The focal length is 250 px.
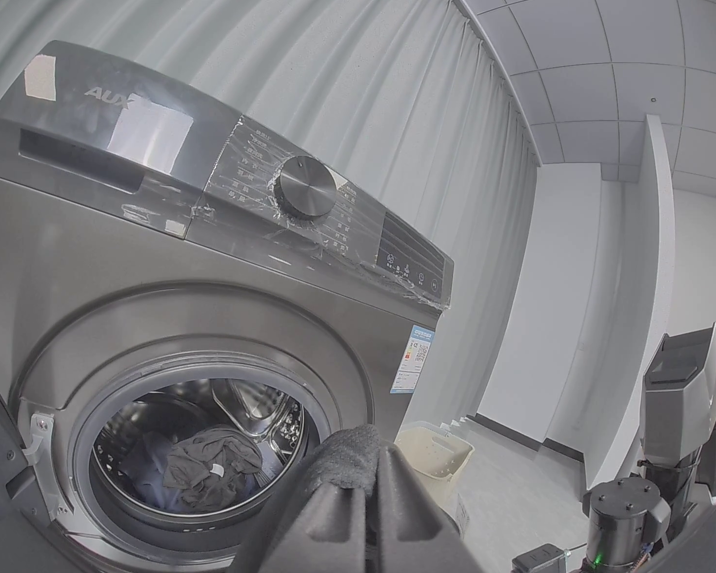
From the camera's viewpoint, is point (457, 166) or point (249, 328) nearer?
point (249, 328)

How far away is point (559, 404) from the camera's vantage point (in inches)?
70.07

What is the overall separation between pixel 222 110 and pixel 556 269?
9.200 ft

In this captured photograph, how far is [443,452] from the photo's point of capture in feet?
2.78

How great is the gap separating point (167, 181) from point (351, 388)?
0.30 meters

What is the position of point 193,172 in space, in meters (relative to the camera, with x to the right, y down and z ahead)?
(-0.126, -0.090, 0.168)

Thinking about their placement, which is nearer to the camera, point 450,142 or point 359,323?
point 359,323

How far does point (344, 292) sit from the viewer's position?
28.2cm

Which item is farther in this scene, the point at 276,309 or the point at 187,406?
the point at 187,406

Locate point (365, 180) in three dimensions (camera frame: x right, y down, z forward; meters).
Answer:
(0.026, -0.412, 0.956)

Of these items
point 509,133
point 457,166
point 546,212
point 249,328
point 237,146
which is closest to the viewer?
point 237,146

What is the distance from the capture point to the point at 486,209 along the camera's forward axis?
63.17 inches

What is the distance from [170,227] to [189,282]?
1.86 inches

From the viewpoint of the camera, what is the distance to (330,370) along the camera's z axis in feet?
0.98

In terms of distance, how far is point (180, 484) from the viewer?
29.7cm

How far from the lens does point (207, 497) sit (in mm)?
294

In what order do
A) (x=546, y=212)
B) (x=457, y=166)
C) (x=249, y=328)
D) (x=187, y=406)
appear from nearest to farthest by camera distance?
(x=249, y=328) < (x=187, y=406) < (x=457, y=166) < (x=546, y=212)

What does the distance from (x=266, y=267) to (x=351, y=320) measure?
11.9 cm

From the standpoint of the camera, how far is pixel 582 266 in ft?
6.34

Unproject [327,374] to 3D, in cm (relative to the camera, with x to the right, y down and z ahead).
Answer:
(-3.8, 10.6, 29.7)

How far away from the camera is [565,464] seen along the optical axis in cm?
141.5

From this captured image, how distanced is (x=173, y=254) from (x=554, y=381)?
267.0cm

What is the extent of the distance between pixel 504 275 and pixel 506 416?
1.33 m
